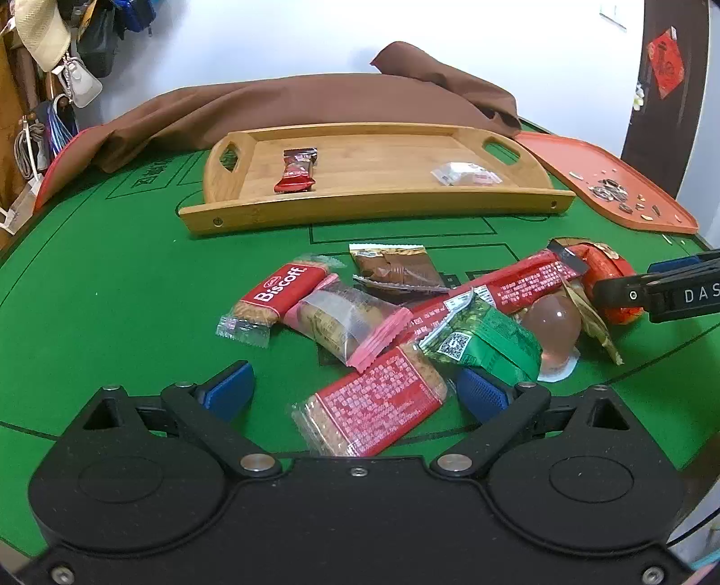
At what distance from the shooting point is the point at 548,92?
93.6cm

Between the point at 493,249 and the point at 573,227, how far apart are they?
12.5 cm

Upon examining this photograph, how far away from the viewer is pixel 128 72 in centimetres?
71.3

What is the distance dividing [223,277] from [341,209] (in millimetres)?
108

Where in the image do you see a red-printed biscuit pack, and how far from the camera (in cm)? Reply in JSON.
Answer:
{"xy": [374, 405], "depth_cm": 14.2}

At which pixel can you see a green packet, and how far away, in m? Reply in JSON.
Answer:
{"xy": [486, 338], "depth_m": 0.148}

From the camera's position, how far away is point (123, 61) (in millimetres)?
686

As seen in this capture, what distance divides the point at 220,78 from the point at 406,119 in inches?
27.16

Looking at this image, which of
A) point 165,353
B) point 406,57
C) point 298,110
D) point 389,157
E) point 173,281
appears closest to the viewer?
point 165,353

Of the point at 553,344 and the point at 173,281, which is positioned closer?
the point at 553,344

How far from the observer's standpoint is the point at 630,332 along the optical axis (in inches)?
7.12

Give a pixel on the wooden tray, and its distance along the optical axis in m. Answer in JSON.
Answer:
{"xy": [374, 212], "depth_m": 0.274}

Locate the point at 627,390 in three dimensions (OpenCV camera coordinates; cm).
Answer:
(16.1, 6.4, 14.5)

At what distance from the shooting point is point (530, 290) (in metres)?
0.186

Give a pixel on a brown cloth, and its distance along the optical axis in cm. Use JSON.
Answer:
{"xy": [315, 99], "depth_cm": 46.5}

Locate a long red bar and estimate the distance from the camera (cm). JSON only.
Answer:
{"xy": [522, 281], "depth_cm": 18.8}

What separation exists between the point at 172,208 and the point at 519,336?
0.329 m

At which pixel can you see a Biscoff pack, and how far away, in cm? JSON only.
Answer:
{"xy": [279, 293], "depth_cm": 18.8}

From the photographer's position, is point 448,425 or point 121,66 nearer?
point 448,425

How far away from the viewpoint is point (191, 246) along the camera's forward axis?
0.249 metres

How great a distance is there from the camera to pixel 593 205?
0.335m

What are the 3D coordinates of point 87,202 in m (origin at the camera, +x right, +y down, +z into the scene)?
(-0.369, -0.111, 0.336)

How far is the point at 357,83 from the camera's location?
515mm
